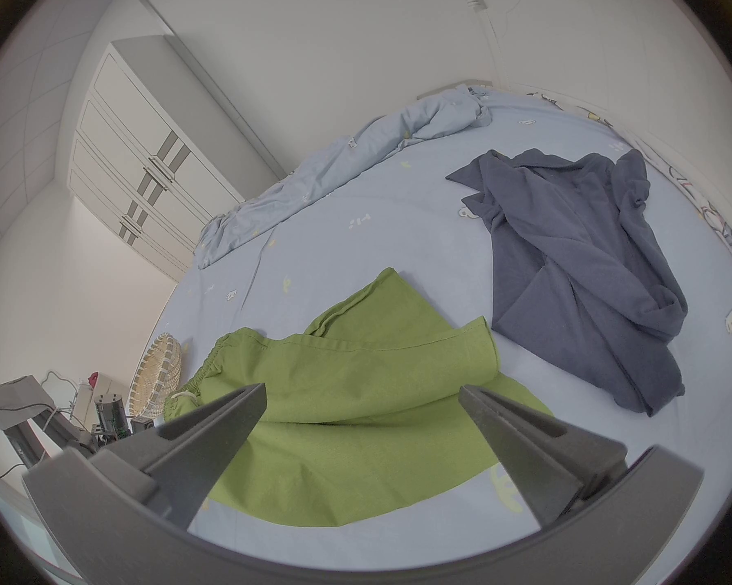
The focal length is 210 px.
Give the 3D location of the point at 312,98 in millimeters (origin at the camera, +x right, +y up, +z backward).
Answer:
(-347, 1278, -1051)

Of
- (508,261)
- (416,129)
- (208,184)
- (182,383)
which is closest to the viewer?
(508,261)

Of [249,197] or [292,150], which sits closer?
[249,197]

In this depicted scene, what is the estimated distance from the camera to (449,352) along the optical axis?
175mm

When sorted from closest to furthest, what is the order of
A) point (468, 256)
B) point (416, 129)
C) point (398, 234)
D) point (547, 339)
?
point (547, 339) < point (468, 256) < point (398, 234) < point (416, 129)

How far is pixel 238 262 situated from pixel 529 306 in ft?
2.509

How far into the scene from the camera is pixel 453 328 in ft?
0.727

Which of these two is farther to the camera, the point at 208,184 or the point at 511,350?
the point at 208,184

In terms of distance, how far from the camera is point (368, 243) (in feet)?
1.221

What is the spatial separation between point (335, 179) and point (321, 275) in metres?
0.374

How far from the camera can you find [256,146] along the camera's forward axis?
1285 mm

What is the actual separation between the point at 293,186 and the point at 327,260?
1.388 feet

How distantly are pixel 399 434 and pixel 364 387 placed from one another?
0.051 m

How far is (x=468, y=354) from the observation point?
163mm

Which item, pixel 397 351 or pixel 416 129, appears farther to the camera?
pixel 416 129

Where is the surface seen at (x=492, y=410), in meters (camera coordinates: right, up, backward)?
(0.047, -0.044, -0.066)

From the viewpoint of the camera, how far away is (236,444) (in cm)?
6.1

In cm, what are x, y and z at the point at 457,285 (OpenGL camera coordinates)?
(11.2, 0.8, -24.8)

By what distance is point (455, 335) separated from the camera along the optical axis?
194mm

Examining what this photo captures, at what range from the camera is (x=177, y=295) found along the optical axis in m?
0.879

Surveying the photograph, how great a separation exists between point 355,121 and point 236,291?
1.374 m

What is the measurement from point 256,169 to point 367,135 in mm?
1134

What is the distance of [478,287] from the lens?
9.18 inches
